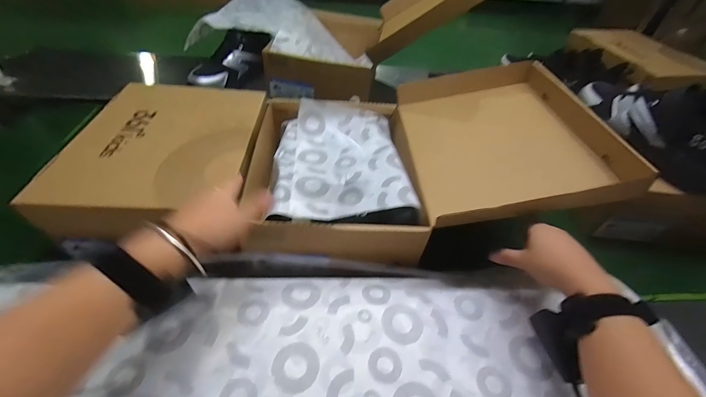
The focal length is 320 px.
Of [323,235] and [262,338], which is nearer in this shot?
[262,338]

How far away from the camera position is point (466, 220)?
1.263ft

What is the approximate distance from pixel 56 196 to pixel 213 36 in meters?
0.61

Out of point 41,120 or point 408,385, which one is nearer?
point 408,385

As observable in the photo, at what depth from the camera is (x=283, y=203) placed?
16.97 inches

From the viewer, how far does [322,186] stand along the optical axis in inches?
18.30

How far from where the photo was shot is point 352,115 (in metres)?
0.59

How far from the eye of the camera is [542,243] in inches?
13.98

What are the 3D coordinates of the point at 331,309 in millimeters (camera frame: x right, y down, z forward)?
(-26, 133, 388)

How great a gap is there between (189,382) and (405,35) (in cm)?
63.1

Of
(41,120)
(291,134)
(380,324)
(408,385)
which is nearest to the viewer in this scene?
(408,385)

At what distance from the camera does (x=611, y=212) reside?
52.9 centimetres

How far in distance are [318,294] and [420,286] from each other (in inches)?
5.28

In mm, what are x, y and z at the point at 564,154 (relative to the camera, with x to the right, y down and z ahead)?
(299, -62, 456)

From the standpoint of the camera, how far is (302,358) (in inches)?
13.60

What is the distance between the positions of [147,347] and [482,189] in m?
0.49

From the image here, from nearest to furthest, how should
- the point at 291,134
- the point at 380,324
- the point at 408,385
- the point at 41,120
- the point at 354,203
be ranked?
the point at 408,385 < the point at 380,324 < the point at 354,203 < the point at 291,134 < the point at 41,120

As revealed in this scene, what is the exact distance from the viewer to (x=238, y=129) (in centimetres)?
51.6

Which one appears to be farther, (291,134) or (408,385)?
(291,134)

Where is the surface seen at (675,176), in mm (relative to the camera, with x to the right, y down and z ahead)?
(476, -32, 477)

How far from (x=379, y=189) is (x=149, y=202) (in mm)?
295

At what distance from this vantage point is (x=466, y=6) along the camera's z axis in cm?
56.1

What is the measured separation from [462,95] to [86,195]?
56.9 centimetres
